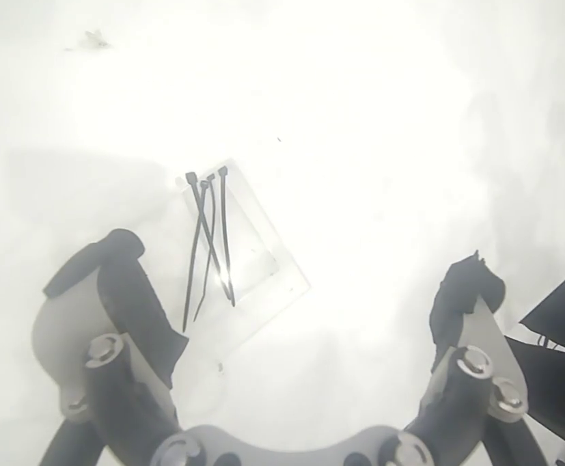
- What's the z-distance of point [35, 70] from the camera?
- Estimated at 6.3 inches.
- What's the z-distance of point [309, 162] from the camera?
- Estimated at 8.8 inches.
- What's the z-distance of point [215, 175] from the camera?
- Estimated at 7.9 inches.
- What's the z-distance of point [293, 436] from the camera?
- Estimated at 10.4 inches.
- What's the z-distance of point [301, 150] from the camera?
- Estimated at 8.7 inches.
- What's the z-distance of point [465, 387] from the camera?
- Estimated at 3.0 inches.
